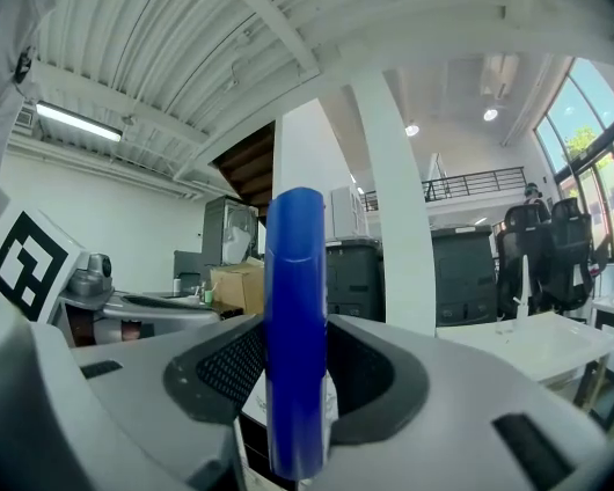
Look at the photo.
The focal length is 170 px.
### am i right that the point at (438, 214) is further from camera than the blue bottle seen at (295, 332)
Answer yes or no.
yes

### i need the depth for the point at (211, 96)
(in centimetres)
It's about 134.1 cm away.

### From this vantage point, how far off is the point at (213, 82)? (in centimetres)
Roughly 118.1 cm.

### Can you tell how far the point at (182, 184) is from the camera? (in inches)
Looks like 105.7 in.

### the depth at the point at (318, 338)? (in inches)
Estimated at 3.5 in.

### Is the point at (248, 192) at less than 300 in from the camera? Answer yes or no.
yes

